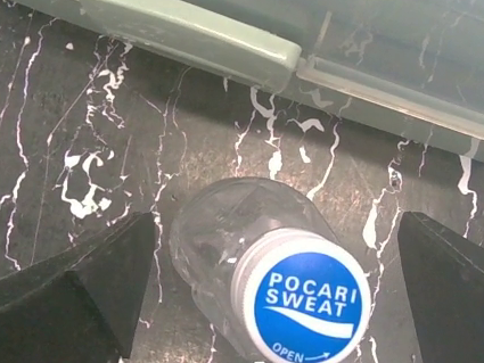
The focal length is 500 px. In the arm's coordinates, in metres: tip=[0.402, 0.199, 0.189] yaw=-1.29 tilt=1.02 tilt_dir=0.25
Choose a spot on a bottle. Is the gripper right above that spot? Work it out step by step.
Bottle: pixel (279, 283)
Spot straight below the gripper: (275, 221)
Error right in the image ~ -0.002 m
Error up in the image ~ -0.014 m
Image right, in the arm's axes = (cos(yaw), sin(yaw)) = (cos(-1.29), sin(-1.29)) = (0.277, -0.961)
Image up, in the arm's axes = (-sin(yaw), cos(yaw)) = (0.961, 0.277)
Move = error right * image right + error up * image up = -0.002 * (0.277, -0.961) + (-0.014) * (0.961, 0.277) = (-0.014, -0.002) m
Target = tip + move = (0.402, 0.199) + (-0.014, -0.002) = (0.388, 0.197) m
Distance to move = sqrt((-0.014)**2 + (-0.002)**2) = 0.014 m
Lined up (within 0.02 m)? 0.014 < 0.02, so yes
